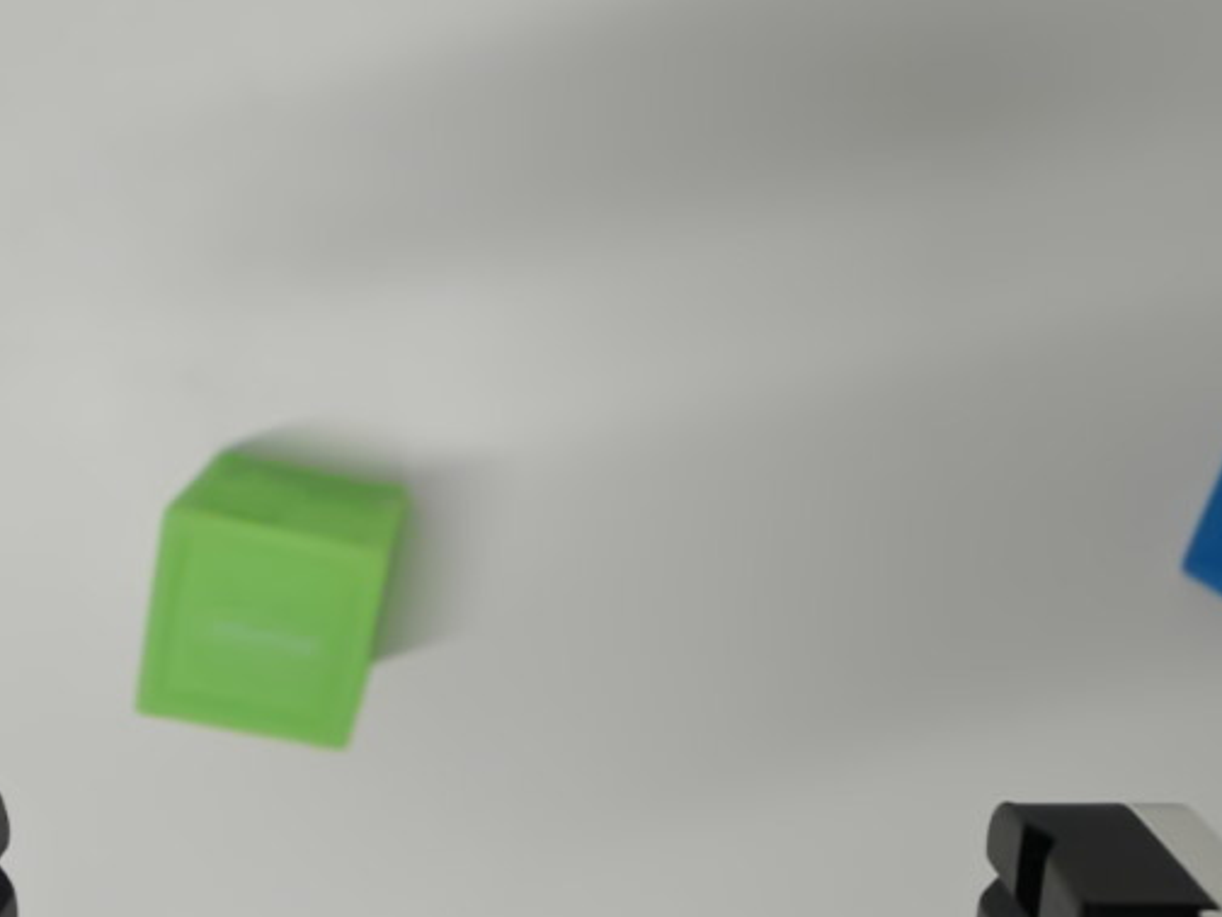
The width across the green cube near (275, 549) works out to 5.1 centimetres.
